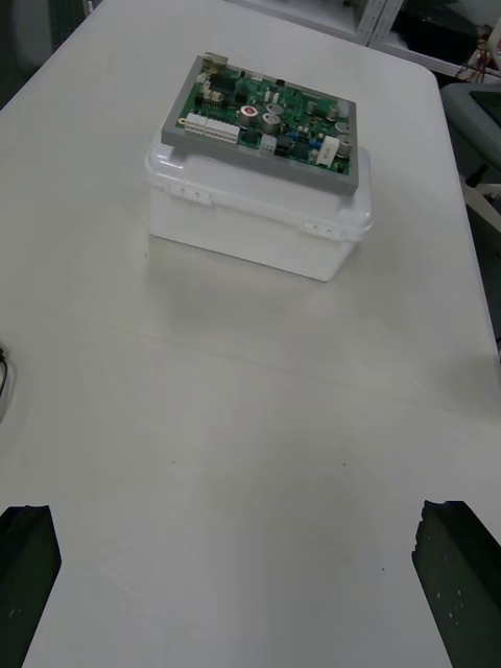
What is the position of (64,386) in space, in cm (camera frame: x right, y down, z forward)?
(-17.1, 5.1, 38.2)

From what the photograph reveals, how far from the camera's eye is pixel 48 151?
544 mm

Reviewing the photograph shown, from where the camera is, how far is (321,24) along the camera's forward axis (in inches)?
100.45

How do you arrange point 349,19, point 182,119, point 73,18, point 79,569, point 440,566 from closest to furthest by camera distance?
point 440,566
point 79,569
point 182,119
point 73,18
point 349,19

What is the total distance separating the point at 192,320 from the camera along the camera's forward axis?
0.450 m

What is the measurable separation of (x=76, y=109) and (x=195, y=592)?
2.123 feet

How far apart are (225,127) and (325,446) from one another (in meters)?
0.323

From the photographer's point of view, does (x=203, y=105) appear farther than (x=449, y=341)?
No

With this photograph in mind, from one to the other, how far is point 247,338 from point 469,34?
8.819 ft

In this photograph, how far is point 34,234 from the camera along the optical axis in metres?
0.470

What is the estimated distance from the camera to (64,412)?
370 millimetres

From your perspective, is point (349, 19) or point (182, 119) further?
point (349, 19)

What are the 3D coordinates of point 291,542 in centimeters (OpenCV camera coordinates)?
(3.8, 18.1, 35.1)

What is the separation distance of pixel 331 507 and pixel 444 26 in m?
2.759

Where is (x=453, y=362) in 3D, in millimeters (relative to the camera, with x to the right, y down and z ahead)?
(253, 37, 499)

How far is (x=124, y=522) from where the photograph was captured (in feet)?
1.088

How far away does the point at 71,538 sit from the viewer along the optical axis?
31.8 cm

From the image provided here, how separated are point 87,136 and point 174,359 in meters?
0.377

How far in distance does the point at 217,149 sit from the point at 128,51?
20.10 inches

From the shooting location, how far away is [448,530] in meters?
0.088

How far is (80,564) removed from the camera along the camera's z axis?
1.016 feet

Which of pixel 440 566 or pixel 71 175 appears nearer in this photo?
pixel 440 566

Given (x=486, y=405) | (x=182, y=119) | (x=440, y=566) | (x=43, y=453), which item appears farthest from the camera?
(x=486, y=405)
